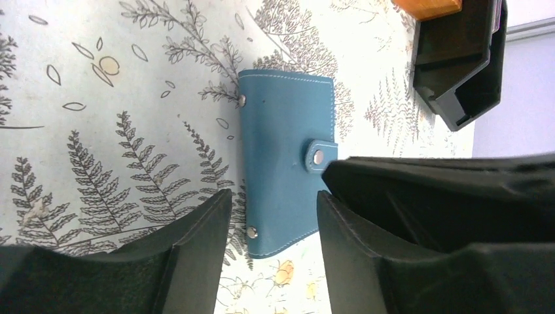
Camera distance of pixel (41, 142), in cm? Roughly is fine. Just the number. 10
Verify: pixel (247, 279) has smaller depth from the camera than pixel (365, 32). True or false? true
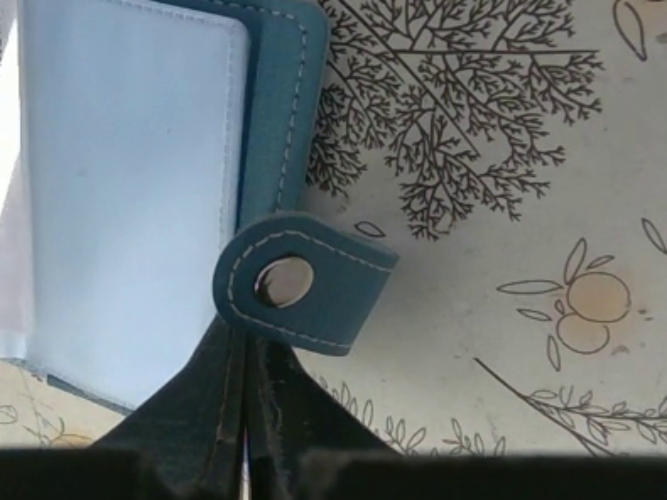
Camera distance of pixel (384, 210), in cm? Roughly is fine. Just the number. 13
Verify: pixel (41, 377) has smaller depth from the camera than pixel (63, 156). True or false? false
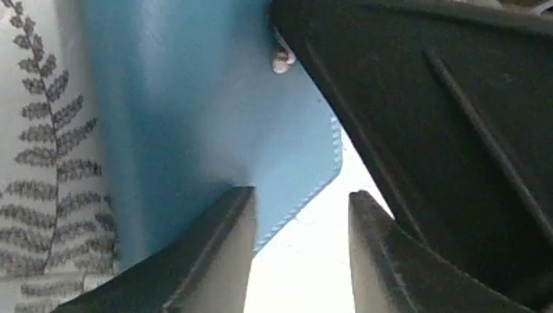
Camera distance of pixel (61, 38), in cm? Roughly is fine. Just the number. 11
